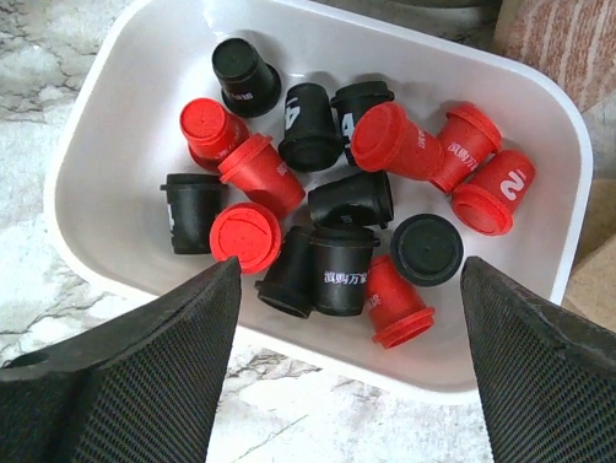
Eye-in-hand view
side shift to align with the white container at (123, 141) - 124 mm to the left
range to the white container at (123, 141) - 263 mm
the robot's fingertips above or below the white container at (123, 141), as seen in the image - below
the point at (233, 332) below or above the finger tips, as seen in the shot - below
